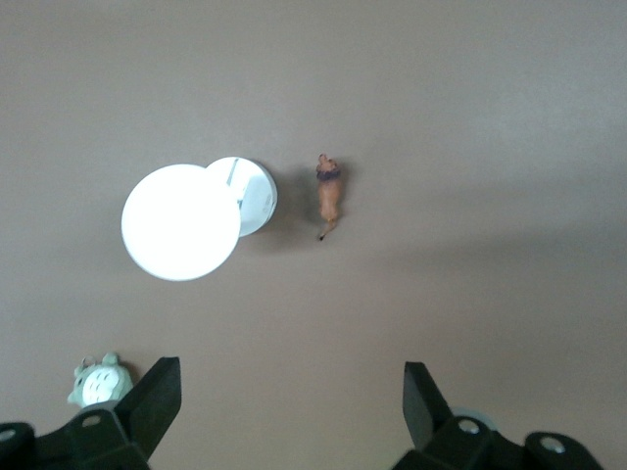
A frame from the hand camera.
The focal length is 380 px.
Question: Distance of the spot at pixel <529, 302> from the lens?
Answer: 58.8 cm

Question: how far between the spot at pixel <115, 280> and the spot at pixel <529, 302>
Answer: 67.3 cm

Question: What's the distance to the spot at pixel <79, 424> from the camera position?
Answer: 10.3 cm

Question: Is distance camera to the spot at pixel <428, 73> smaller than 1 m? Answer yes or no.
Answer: yes

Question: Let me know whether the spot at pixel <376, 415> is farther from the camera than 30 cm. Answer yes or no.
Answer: yes

